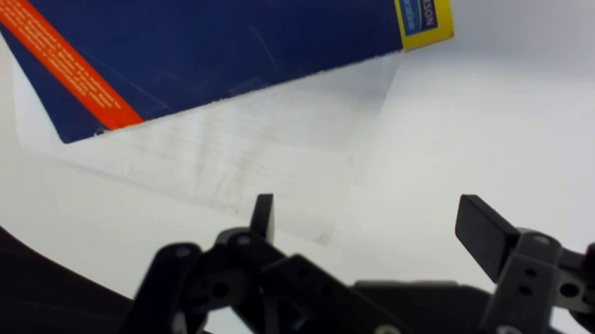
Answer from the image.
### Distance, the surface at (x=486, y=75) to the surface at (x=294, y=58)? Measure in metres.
0.114 m.

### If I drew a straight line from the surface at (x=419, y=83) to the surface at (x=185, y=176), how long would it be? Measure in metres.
0.180 m.

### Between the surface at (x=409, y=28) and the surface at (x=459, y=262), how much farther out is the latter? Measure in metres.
0.082 m.

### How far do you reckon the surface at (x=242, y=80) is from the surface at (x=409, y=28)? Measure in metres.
0.095 m.

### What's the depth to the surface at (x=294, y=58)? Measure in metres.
0.189 m.

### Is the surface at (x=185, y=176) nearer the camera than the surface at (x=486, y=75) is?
Nope.

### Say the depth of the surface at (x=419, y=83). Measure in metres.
0.208 m.

